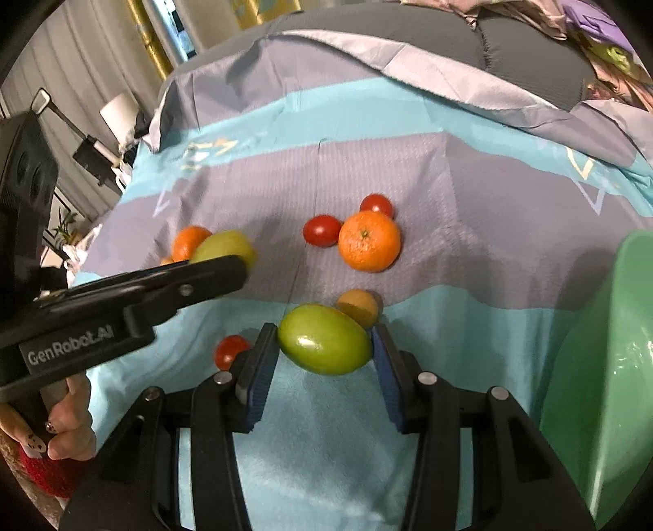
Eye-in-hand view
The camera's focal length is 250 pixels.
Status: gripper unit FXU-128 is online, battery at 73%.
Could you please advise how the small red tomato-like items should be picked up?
Please grip them lightly so that they aren't squashed.
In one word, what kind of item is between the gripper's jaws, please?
Fruit
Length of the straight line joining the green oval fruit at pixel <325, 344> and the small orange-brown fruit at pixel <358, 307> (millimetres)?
Roughly 49mm.
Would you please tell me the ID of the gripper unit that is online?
FXU-128
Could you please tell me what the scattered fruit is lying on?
A grey and turquoise striped sheet
